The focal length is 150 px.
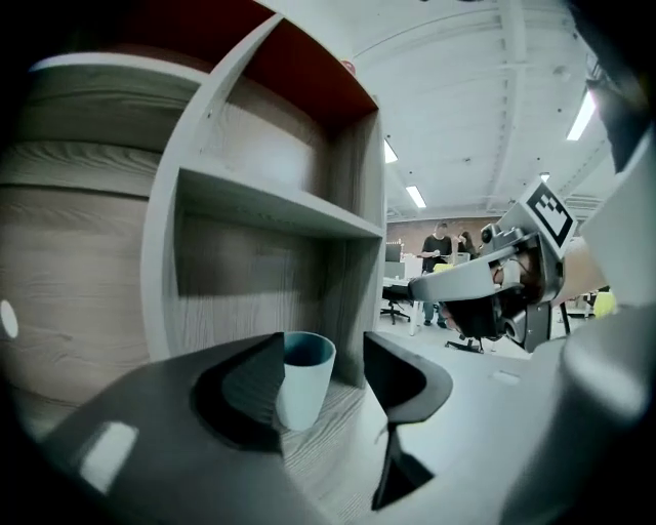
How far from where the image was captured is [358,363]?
246 millimetres

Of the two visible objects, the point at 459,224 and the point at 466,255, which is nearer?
the point at 466,255

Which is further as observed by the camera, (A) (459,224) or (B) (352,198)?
(A) (459,224)

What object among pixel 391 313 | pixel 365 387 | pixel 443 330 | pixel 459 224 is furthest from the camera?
pixel 459 224

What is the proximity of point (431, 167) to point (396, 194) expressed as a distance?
1279 millimetres

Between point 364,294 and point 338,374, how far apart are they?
177 mm

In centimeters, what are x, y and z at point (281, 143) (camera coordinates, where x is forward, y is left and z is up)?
(23.6, 8.2, 21.0)

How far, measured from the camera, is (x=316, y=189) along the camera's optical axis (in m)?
0.301

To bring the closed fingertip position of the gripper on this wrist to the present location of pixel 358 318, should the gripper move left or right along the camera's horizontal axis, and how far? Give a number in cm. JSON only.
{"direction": "right", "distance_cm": 4.6}

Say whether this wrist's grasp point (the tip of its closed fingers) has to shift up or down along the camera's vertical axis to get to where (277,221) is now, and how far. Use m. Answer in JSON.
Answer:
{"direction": "up", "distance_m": 0.100}

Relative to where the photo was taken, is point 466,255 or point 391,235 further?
point 391,235

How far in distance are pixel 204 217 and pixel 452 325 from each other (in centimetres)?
33.2

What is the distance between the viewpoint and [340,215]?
159mm

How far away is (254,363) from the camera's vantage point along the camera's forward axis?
0.262ft

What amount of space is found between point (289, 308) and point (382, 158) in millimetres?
322

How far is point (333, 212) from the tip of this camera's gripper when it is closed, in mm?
108

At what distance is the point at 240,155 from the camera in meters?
0.189

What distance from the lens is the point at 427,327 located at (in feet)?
6.990

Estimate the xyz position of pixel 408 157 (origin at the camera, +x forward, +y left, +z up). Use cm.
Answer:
(227.9, -145.3, 181.5)

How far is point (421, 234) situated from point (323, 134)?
4742 millimetres

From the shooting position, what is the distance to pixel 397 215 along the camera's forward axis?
4.404 metres

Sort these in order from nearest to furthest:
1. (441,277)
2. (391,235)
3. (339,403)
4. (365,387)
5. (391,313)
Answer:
(441,277) < (339,403) < (365,387) < (391,313) < (391,235)

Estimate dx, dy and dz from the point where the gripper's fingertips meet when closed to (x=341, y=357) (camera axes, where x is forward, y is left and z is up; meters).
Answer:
(0.162, -0.021, -0.138)

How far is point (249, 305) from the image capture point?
0.717ft

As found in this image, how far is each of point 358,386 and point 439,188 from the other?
422.0cm

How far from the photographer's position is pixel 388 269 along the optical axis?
2203mm

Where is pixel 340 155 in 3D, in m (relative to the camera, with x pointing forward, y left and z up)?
(0.305, -0.031, 0.230)
